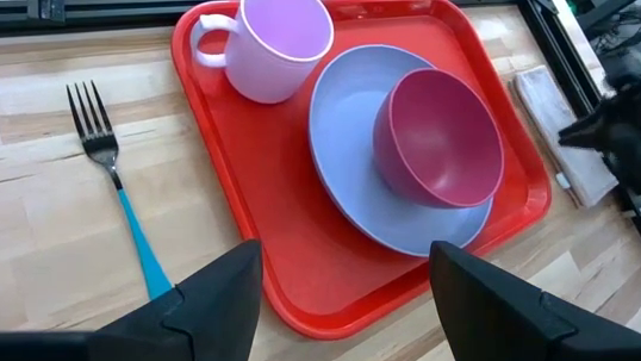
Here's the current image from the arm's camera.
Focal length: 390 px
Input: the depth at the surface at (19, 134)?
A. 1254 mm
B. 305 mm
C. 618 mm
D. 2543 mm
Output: B. 305 mm
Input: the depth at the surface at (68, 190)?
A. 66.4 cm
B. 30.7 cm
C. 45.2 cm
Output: B. 30.7 cm
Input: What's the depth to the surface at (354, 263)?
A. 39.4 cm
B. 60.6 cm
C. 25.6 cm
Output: A. 39.4 cm
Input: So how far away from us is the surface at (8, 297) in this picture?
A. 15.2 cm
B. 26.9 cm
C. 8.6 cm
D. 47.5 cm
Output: B. 26.9 cm
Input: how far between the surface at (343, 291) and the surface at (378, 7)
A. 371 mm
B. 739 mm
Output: A. 371 mm
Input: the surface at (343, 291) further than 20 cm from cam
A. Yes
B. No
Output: A. Yes
